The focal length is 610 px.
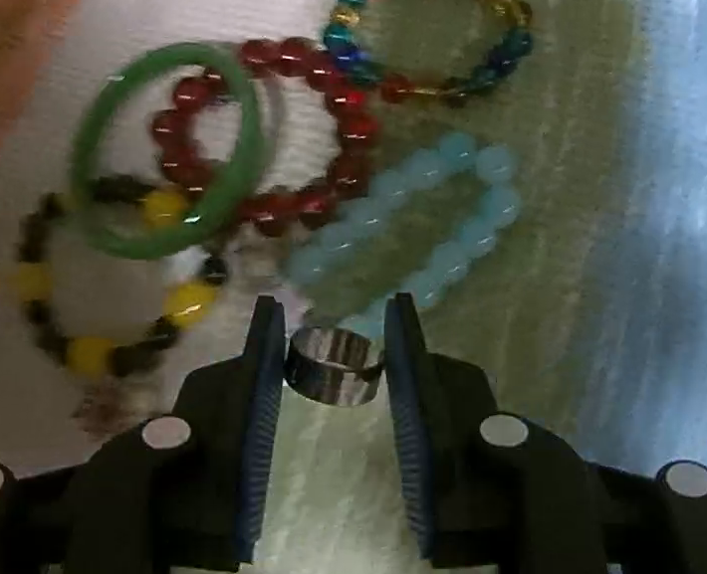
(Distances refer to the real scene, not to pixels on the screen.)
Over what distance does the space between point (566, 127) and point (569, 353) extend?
0.067 m

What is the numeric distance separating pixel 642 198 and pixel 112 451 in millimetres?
150

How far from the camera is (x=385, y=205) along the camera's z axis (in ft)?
0.582

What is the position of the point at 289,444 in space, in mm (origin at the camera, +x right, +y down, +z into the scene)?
(-18, 46, 174)

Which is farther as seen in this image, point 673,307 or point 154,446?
point 673,307

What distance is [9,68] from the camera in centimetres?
22.4

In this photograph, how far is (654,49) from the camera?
0.546 ft

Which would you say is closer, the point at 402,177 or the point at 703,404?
the point at 703,404

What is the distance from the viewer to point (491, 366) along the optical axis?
0.165m

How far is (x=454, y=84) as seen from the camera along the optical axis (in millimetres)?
175

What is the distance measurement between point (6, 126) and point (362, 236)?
158 mm

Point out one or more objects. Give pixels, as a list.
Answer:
- pale blue bead bracelet (407,228)
- multicoloured bead bracelet (426,29)
- green bangle (167,147)
- plain silver band ring (332,368)
- yellow-and-black bead bracelet (108,287)
- dark red bead bracelet (327,133)

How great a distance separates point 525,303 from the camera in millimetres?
166

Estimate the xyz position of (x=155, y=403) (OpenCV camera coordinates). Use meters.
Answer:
(-0.061, 0.038, 0.182)

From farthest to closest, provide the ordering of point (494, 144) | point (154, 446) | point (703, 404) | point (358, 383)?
point (494, 144) → point (703, 404) → point (358, 383) → point (154, 446)

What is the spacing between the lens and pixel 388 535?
0.533 feet

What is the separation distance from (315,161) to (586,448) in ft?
0.383

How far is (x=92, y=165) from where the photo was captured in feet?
0.655
